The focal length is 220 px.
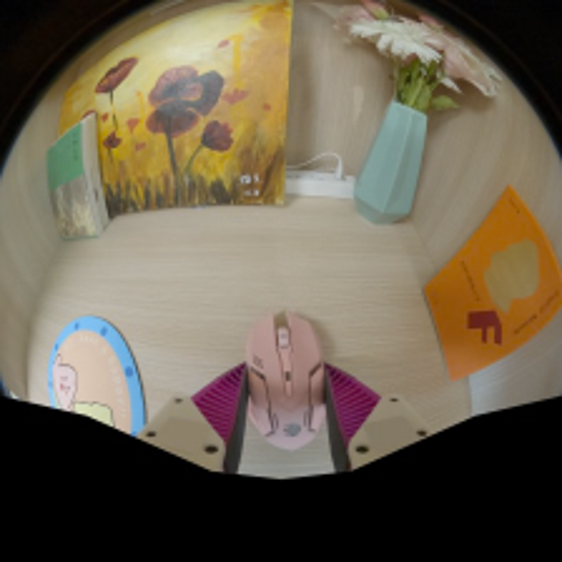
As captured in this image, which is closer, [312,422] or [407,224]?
[312,422]

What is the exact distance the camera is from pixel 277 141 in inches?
9.91

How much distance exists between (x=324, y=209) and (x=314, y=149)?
12.1 centimetres

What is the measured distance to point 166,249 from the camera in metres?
0.27

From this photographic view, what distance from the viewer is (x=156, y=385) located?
172 millimetres

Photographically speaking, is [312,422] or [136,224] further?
[136,224]

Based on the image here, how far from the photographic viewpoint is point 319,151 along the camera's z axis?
342 mm

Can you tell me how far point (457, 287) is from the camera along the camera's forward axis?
18.6 centimetres

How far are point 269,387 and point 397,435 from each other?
0.09m

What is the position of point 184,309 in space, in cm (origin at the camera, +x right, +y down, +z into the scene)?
(-10.6, 3.2, 22.3)

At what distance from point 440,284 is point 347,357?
0.487 ft

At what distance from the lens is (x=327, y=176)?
346mm

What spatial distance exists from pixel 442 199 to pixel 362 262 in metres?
0.17

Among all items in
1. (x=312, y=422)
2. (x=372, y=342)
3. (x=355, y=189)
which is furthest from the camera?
(x=355, y=189)

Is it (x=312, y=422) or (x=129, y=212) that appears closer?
(x=312, y=422)

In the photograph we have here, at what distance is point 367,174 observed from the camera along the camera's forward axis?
26.5 centimetres

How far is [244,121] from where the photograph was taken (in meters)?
0.23

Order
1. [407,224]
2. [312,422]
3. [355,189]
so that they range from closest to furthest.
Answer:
[312,422]
[355,189]
[407,224]

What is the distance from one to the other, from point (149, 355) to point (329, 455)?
0.20 meters

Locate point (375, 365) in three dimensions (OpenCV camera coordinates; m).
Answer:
(0.095, 0.086, 0.197)

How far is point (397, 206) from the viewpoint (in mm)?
272

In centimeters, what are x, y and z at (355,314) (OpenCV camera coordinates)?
(8.1, 3.8, 23.0)

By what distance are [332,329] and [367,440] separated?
0.515 feet
